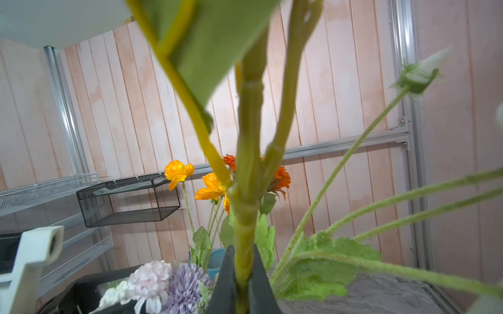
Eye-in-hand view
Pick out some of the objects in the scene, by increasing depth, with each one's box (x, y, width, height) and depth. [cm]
black plastic bin: [36, 265, 104, 49], 21.2 cm
black mesh basket: [76, 173, 104, 55], 74.4 cm

